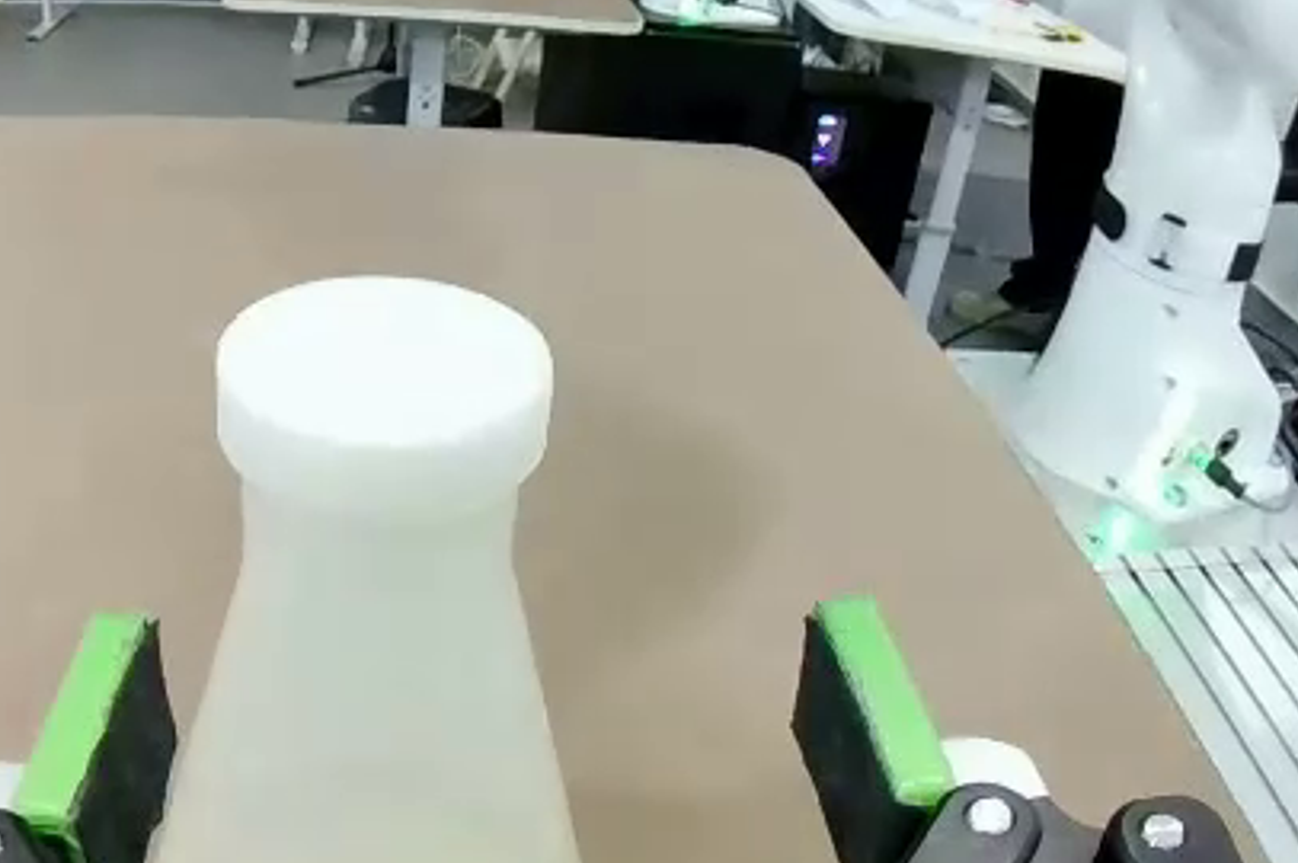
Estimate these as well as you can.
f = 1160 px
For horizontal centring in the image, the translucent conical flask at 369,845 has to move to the right.
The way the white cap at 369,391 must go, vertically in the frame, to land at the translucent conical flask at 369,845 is down.
